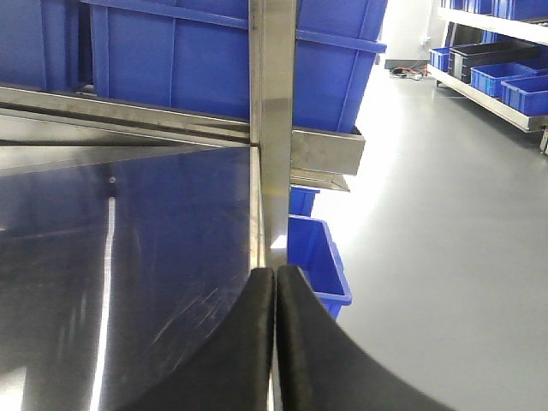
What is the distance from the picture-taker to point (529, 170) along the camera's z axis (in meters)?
2.55

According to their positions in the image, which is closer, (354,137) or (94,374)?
(94,374)

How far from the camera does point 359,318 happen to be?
4.689 ft

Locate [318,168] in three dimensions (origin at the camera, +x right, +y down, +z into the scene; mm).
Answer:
(77, -42, 737)

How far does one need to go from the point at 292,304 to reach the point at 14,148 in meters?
0.66

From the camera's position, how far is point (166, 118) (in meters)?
0.68

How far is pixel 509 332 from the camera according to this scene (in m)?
1.37

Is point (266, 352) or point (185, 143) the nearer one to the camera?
point (266, 352)

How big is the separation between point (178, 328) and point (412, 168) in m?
2.43

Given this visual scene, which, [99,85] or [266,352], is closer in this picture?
[266,352]

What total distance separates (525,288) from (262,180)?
4.454ft

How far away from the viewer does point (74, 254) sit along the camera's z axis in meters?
0.38

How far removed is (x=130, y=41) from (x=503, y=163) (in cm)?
255.9

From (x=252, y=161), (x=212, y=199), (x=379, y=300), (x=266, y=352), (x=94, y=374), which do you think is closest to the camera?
(x=266, y=352)

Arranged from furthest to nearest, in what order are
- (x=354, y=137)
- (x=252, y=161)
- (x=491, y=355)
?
(x=491, y=355)
(x=354, y=137)
(x=252, y=161)

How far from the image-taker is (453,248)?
180.5 centimetres

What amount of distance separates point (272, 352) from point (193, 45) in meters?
0.65

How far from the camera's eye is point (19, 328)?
0.983 ft

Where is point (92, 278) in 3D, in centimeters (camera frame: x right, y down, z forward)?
(-15.1, 7.2, 35.3)

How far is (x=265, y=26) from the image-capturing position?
57.1 centimetres

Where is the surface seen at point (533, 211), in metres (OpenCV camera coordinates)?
(1.274, 0.096, 2.108)

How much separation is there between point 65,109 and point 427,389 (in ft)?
3.72

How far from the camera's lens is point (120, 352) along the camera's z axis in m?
0.28
